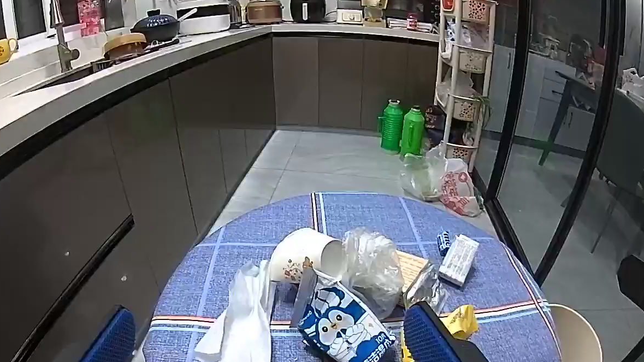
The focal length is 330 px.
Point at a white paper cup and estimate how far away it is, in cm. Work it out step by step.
Pixel: (306, 243)
Edge pixels: (269, 259), (343, 249)
Size in pixels = √((343 - 269)² + (259 - 249)²) = 75 px
Physical size ≈ 9.4 cm
Distance = focal length · physical size / size in pixels = 330 · 9.4 / 75 = 41.4 cm
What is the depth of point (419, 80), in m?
2.02
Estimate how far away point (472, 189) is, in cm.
152.9
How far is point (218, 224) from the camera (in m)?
1.55
